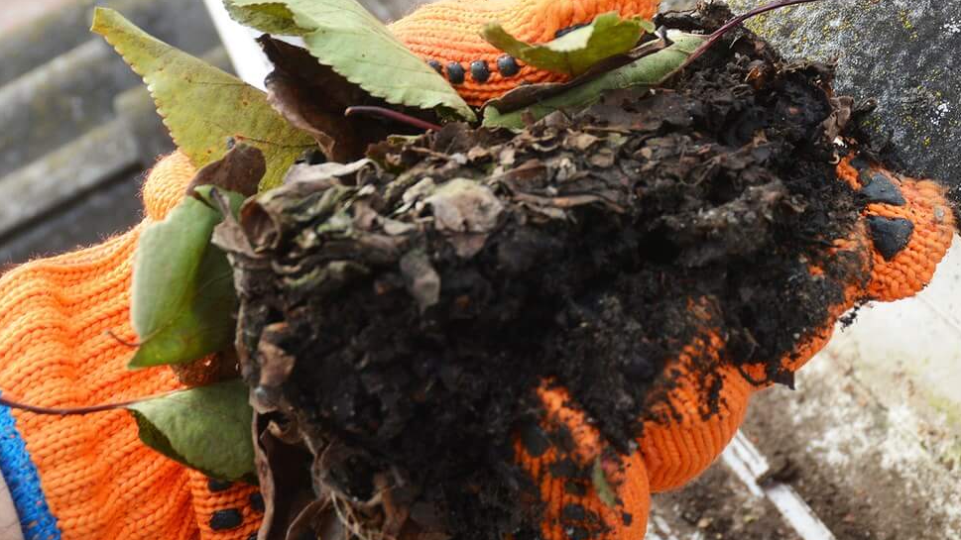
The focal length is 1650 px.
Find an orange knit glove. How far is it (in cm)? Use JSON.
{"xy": [210, 524], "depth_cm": 35.5}
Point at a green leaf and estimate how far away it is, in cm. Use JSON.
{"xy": [326, 20], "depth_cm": 35.7}
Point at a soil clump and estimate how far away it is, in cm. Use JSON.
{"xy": [529, 308], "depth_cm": 32.4}
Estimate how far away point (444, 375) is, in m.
0.312
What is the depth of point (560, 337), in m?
0.324
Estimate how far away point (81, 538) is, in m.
0.348
